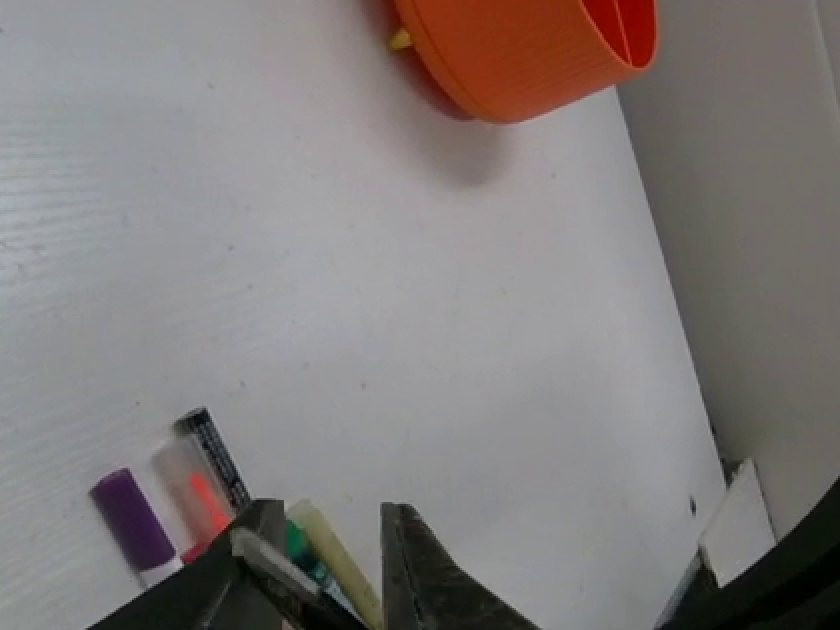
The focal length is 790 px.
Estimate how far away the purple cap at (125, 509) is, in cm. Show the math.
Physical span ≈ 3.0 cm
Opposite edges: (107, 477), (156, 565)
Apparent span = √((156 − 107)² + (565 − 477)²) = 101 px
Depth = focal length × physical span / apparent span = 790 × 3.0 / 101 = 23.5 cm
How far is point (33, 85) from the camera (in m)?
0.238
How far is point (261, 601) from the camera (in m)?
0.121
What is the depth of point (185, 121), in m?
0.282
